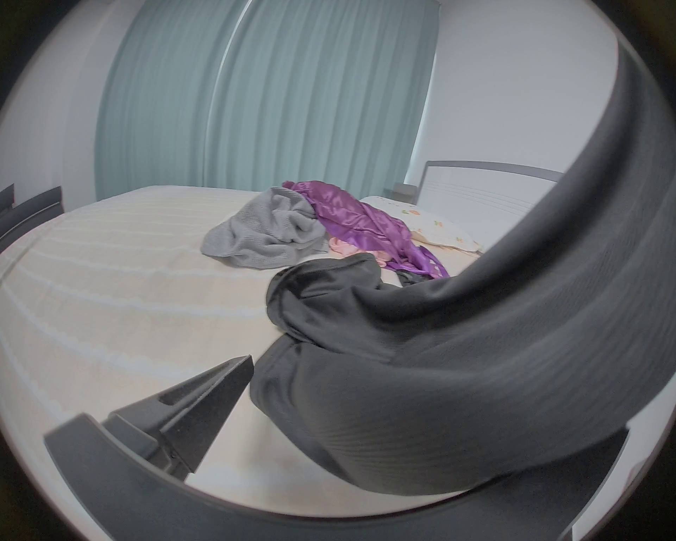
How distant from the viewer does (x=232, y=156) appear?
1.167m

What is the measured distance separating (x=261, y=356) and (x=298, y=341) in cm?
3.7

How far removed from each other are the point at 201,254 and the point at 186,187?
1.187 metres

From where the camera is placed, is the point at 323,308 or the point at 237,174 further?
the point at 237,174

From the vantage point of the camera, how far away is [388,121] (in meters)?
1.216

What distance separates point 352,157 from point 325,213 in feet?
4.161

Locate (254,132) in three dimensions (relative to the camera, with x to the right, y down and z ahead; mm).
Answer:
(-631, -1051, 1114)

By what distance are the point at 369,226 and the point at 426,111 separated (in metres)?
1.589

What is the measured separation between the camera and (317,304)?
7.35 inches

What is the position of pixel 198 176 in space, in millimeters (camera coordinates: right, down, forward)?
(-1147, -775, 1180)

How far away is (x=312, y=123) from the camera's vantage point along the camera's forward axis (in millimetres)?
1151

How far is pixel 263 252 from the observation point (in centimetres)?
26.1

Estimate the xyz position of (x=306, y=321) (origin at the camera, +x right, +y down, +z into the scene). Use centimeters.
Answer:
(-3.0, 4.9, 17.2)

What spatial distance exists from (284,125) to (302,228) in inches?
53.12

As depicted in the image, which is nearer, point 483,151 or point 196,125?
point 483,151

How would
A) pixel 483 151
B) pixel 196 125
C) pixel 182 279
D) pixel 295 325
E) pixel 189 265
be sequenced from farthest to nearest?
pixel 196 125, pixel 483 151, pixel 189 265, pixel 182 279, pixel 295 325

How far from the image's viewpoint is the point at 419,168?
1.248 meters

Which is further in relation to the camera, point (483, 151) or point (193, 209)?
point (483, 151)

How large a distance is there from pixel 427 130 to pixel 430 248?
1.219 m

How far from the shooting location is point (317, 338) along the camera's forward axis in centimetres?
15.8

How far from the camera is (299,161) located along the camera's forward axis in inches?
50.54

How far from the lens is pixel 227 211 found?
1.720ft

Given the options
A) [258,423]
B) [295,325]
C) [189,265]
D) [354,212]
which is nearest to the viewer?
[258,423]
